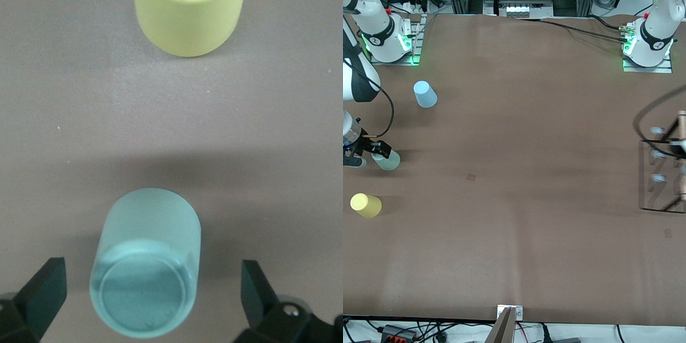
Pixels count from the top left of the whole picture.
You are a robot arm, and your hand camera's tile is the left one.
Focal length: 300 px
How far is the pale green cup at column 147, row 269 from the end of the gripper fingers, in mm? Approximately 15 mm.
